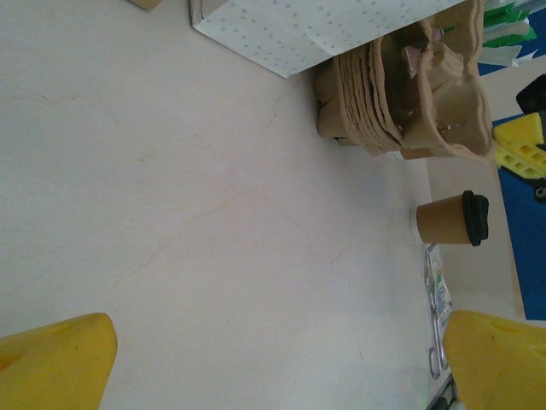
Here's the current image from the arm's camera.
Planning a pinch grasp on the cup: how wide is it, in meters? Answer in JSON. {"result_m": 0.073}
